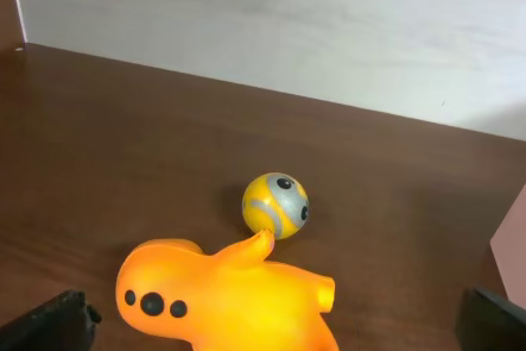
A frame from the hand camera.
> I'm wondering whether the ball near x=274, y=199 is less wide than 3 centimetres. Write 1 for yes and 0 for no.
0
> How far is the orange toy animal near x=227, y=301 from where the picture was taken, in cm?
21.4 centimetres
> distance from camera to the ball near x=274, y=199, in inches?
12.1 inches
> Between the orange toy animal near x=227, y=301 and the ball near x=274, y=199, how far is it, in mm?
108 millimetres
